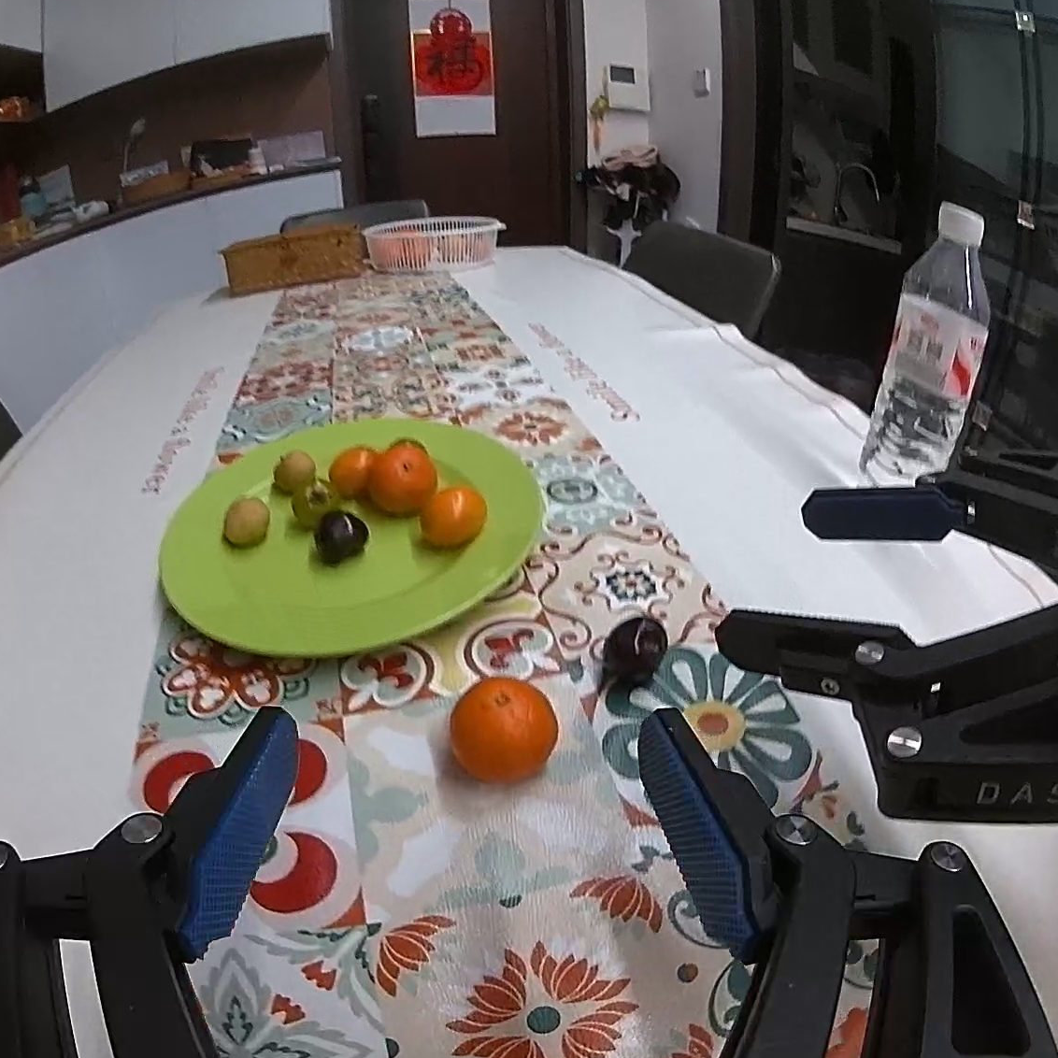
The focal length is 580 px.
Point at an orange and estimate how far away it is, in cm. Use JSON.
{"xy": [503, 722], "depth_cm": 19.3}
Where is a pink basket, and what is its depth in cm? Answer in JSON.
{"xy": [415, 245], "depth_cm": 90.4}
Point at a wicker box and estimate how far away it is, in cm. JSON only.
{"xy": [326, 253], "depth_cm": 89.8}
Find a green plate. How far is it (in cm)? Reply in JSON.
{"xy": [269, 599], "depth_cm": 28.1}
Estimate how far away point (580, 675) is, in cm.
24.6
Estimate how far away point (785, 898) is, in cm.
6.1
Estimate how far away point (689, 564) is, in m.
0.30
